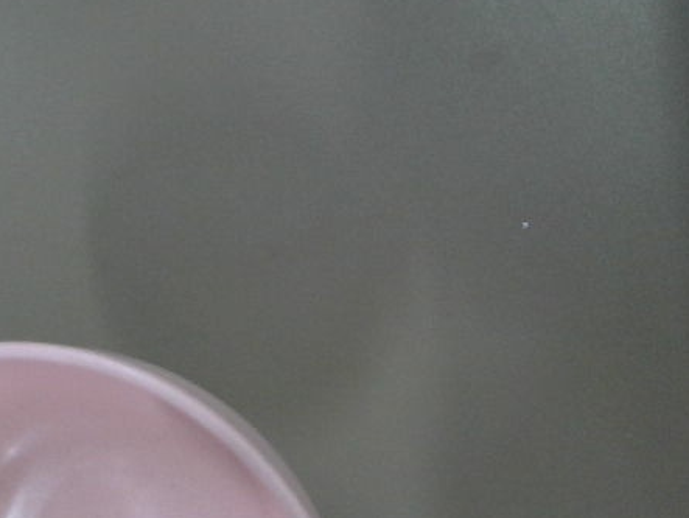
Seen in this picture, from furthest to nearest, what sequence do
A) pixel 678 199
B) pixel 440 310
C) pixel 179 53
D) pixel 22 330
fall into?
pixel 22 330 > pixel 179 53 > pixel 440 310 > pixel 678 199

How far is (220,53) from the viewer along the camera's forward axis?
1.023 feet

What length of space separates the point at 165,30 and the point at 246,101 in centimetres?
5.4

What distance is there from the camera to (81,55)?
1.096 ft

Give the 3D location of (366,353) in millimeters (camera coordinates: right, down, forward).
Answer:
(9, 38, 292)

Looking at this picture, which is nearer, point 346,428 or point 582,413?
point 582,413

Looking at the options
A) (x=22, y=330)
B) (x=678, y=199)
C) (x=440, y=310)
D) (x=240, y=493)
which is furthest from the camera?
(x=22, y=330)

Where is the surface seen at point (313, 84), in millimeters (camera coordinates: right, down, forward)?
(-13, -72, 299)

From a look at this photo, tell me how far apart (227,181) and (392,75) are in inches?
3.26

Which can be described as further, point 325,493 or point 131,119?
point 131,119

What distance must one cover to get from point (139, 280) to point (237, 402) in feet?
0.24

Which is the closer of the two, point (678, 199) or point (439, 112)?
point (678, 199)

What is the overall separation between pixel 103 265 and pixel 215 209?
0.06m

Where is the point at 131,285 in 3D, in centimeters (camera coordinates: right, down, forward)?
(-9.8, 1.2, 32.5)

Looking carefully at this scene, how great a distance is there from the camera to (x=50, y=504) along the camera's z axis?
0.653 ft

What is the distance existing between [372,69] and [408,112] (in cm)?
2.4

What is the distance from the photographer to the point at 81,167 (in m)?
0.33

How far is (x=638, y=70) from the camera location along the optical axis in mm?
262

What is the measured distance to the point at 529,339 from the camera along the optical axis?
0.27 m

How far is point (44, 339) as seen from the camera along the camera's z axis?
34.1cm

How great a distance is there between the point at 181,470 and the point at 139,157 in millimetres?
172

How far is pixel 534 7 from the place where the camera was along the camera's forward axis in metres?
0.27

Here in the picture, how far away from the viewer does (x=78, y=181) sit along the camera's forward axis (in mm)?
335
